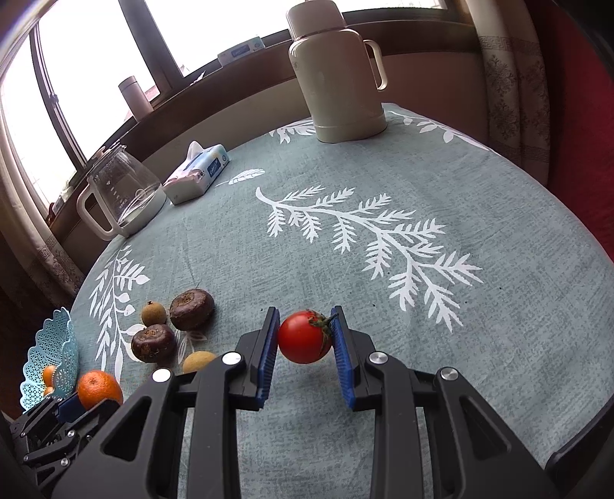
From the lens, point (281, 332) is about 11.3 centimeters away.
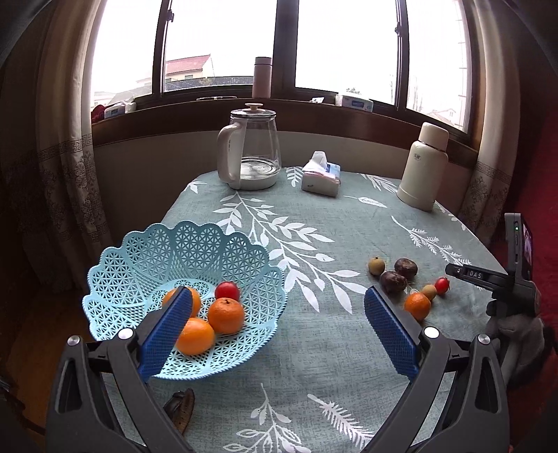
From the lens, point (256, 111) is about 45.4 centimeters away.
